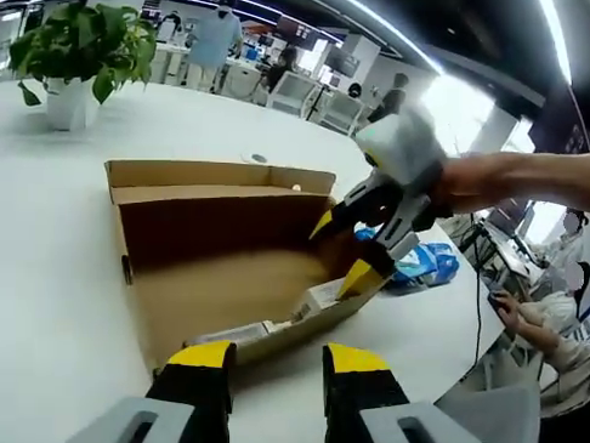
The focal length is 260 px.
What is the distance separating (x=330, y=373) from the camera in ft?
0.27

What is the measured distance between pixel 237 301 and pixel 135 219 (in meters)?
0.14

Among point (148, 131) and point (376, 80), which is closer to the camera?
point (148, 131)

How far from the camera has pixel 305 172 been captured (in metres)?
0.42

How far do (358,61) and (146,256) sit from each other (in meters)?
3.91

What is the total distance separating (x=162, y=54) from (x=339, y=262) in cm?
311.5

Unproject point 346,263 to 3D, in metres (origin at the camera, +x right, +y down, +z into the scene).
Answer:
(0.075, 0.061, 0.363)

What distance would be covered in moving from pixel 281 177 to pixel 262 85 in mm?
2633

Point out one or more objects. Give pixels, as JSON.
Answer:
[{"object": "potted plant", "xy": [80, 50]}]

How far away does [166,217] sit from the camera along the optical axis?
0.24m

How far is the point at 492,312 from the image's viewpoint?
54.2 centimetres

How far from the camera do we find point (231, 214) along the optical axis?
0.29m

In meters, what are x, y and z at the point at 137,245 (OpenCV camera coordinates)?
(-0.165, 0.025, 0.232)

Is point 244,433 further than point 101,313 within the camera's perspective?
No

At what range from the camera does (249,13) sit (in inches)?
174.60

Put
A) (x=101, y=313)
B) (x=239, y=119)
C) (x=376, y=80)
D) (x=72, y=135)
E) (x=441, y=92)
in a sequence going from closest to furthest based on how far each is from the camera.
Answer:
(x=101, y=313)
(x=72, y=135)
(x=239, y=119)
(x=441, y=92)
(x=376, y=80)

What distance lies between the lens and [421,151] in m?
0.20

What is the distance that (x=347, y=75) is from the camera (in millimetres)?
3241
